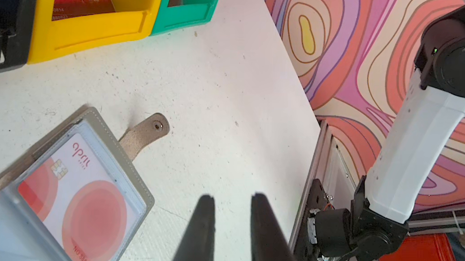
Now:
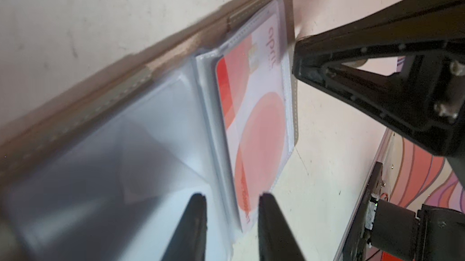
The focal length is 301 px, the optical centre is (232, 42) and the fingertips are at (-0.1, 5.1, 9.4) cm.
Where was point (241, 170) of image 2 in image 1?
[71, 242]
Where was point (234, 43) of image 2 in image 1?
[34, 168]
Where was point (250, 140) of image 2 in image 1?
[76, 220]
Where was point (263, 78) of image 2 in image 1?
[78, 176]
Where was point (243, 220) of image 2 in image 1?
out of view
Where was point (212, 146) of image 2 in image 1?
[37, 234]
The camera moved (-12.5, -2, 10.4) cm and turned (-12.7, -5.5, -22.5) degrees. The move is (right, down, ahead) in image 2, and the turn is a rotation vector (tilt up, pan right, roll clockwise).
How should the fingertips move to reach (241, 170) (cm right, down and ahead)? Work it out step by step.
In image 1: (71, 242)
Lens distortion: small
With the camera's turn undone = (71, 242) rotated by (12.7, 5.5, 22.5) degrees = (75, 93)
Disparity in x = 75 - 241 = -166 px
Pixels from centre = 75 - 232 = -157 px
Depth = (focal length * move right - pixels from centre * move ahead) / disparity = (301 * (-12.5) - (-157) * 10.4) / (-166) = (-3762.5 - (-1632.8)) / (-166) = -2129.7 / (-166) = 12.8 cm
Right of the camera: about 0.4 cm
Down from the camera: about 5.1 cm
From the fingertips = (right, down, depth) - fingertips = (0.4, 5.1, 12.8) - (-0.1, 5.1, 9.4) = (0.5, 0.0, 3.4) cm
Between the fingers? no
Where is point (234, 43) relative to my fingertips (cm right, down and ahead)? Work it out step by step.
In image 1: (34, 168)
Lens distortion: small
With the camera's turn undone = (34, 168) rotated by (12.7, 5.5, 22.5) degrees = (62, 22)
Disparity in x = 62 - 234 = -172 px
Pixels from centre = 62 - 232 = -170 px
Depth = (focal length * move right - pixels from centre * move ahead) / disparity = (301 * (-12.5) - (-170) * 10.4) / (-172) = (-3762.5 - (-1768)) / (-172) = -1994.5 / (-172) = 11.6 cm
Right of the camera = (x - centre x) * depth / focal length = (234 - 232) * 11.6 / 301 = 0.1 cm
Down from the camera = (y - centre y) * depth / focal length = (43 - 42) * 11.6 / 301 = 0.0 cm
From the fingertips = (right, down, depth) - fingertips = (0.1, 0.0, 11.6) - (-0.1, 5.1, 9.4) = (0.2, -5.1, 2.2) cm
Between the fingers? no
